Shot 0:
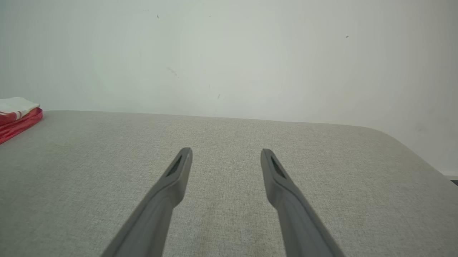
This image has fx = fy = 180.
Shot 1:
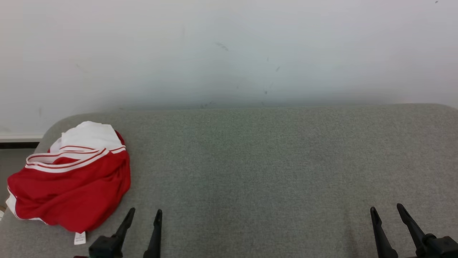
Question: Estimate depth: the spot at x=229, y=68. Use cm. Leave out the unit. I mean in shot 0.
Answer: 56.7

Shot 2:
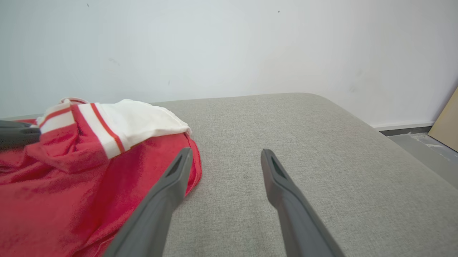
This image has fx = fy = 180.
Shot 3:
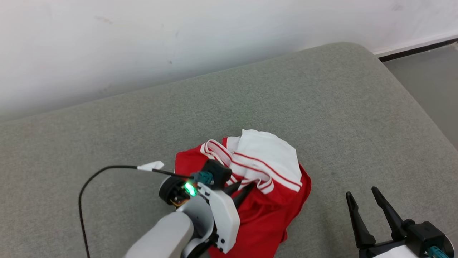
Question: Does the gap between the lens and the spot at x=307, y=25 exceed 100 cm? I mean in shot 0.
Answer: No

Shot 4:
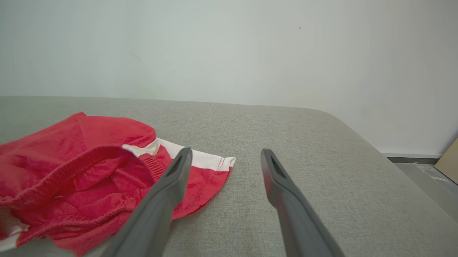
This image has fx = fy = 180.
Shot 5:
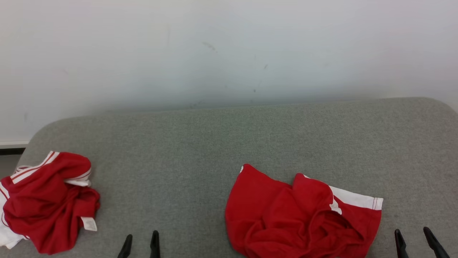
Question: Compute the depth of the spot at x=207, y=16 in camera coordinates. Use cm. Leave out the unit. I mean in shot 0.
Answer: 50.6

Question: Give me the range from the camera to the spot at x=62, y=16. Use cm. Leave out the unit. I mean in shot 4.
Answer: 52.3

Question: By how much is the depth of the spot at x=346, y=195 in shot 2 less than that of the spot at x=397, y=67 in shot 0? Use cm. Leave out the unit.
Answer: 30.1

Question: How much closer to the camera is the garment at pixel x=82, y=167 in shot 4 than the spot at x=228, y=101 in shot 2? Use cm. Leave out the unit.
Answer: 25.3

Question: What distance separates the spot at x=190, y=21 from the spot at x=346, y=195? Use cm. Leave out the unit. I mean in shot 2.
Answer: 57.2

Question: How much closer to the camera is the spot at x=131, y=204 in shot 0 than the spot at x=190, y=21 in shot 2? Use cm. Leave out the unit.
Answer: 32.7

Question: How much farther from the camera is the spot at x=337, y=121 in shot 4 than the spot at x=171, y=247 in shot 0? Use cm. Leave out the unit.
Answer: 25.9

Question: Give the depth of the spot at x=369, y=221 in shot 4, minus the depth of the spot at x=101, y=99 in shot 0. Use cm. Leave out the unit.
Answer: -48.9

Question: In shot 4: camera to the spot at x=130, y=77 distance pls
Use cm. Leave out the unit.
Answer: 61.6

